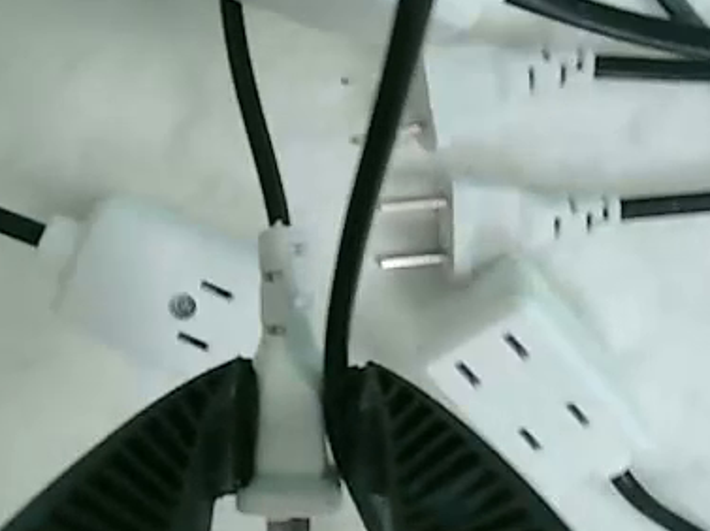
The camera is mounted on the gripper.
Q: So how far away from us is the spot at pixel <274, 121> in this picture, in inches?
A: ~7 in.
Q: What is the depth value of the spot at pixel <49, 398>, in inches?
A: ~8 in.
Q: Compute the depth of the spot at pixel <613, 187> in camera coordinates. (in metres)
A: ~0.20 m.
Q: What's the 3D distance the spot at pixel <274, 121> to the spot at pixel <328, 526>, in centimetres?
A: ~10 cm.
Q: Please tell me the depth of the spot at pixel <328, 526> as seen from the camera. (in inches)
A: ~8 in.
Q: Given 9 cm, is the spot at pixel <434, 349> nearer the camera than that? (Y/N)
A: N.
